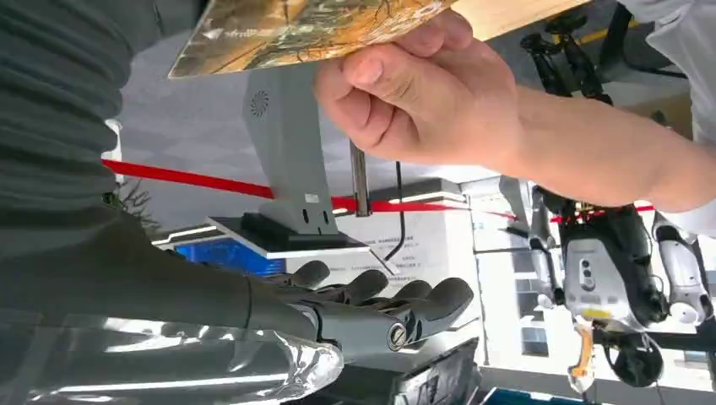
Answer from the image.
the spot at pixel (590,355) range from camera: 159 cm
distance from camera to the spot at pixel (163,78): 208 cm
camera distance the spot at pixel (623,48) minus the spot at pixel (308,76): -50 cm
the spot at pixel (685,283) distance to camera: 133 cm
